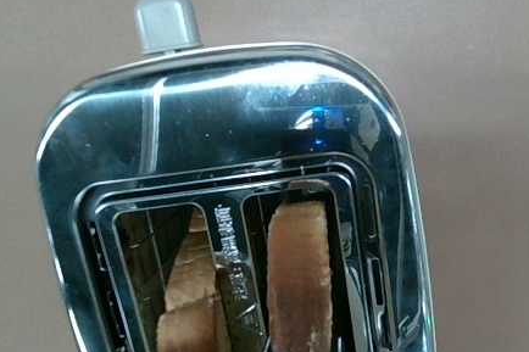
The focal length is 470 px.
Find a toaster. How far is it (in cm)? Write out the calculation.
Pixel: (187, 134)
Edges: (46, 224), (416, 189)
Size in the image = √((416 - 46)² + (224 - 189)²) = 372 px
Real size ≈ 14.9 cm
Depth = focal length · real size / size in the image = 470 · 14.9 / 372 = 18.8 cm
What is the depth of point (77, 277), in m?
0.193
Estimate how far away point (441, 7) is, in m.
0.339
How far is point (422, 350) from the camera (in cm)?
20.3
